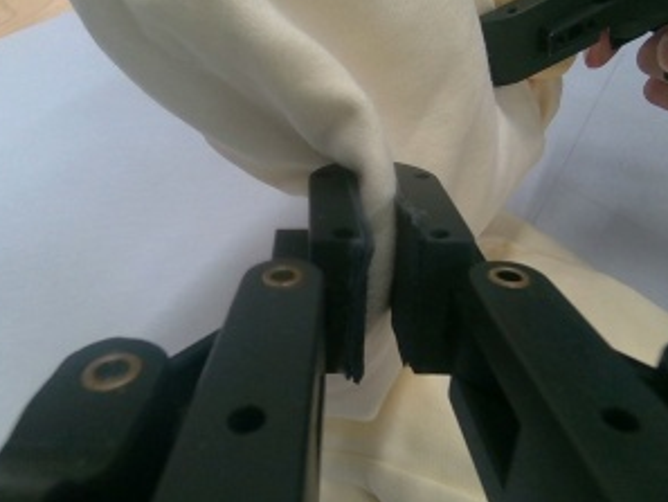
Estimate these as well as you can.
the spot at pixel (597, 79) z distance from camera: 34 centimeters.
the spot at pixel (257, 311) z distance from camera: 7 centimeters.
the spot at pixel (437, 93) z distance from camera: 12 centimeters.
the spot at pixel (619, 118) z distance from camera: 32 centimeters.
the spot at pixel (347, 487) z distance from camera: 15 centimeters.
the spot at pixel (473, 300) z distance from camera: 7 centimeters.
